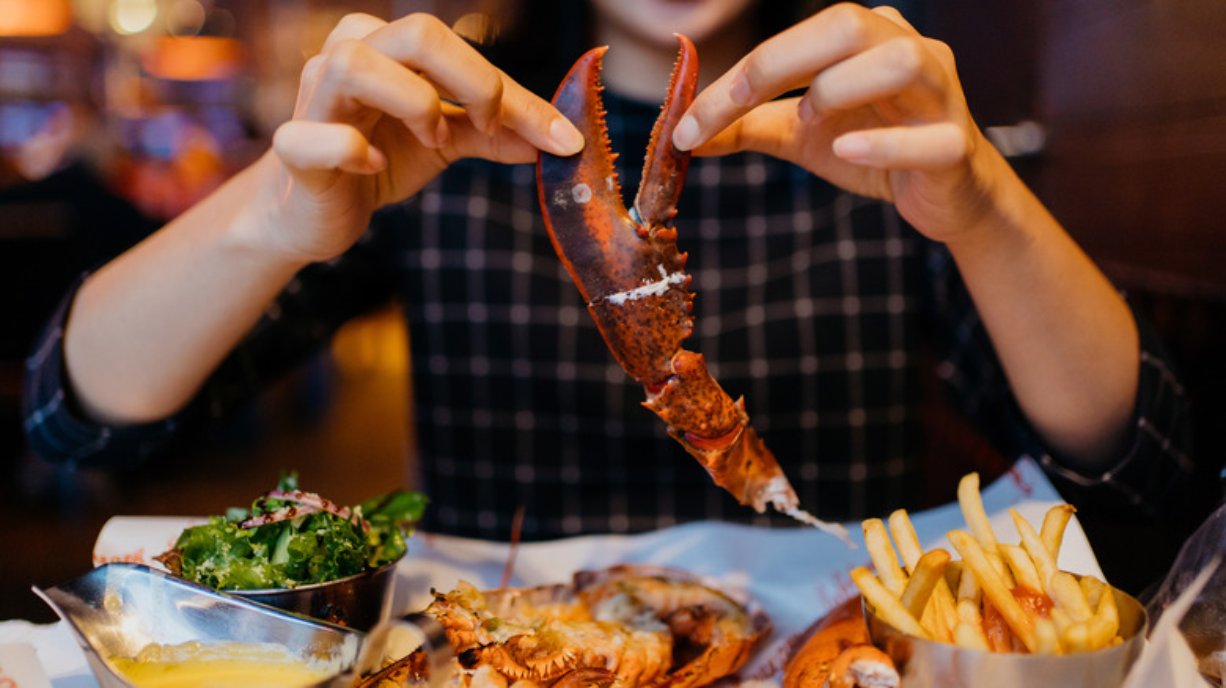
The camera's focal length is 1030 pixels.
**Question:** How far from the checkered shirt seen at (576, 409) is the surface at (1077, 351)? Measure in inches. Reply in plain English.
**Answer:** The vector from the surface at (1077, 351) to the checkered shirt seen at (576, 409) has a length of 9.9 inches.

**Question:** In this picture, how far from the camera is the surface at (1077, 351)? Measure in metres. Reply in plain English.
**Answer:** Looking through the camera, the surface at (1077, 351) is about 0.346 metres away.

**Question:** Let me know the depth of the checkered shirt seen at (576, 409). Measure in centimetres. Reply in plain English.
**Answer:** The checkered shirt seen at (576, 409) appears at a camera distance of 52.5 centimetres.

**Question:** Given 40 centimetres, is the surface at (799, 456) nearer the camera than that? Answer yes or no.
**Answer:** No.

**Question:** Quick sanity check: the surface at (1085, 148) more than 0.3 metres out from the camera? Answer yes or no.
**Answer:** Yes.

